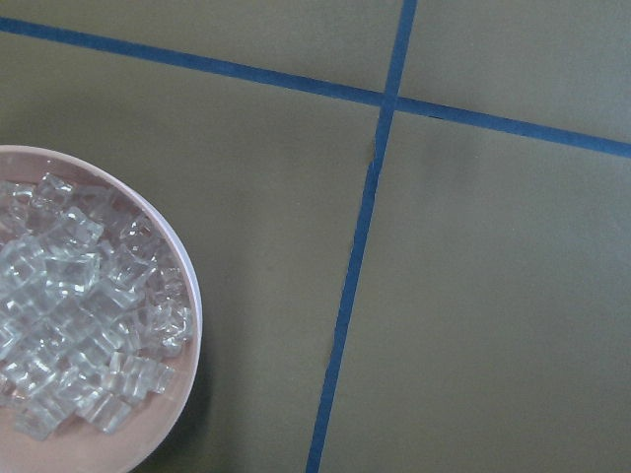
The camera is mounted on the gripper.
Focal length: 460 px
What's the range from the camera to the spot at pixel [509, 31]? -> Roughly 330 mm from the viewpoint.
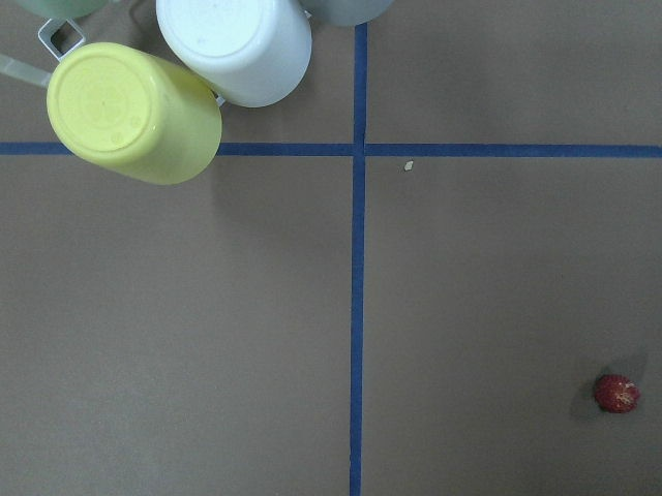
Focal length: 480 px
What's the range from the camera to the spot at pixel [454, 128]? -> Roughly 373 mm from the viewpoint.
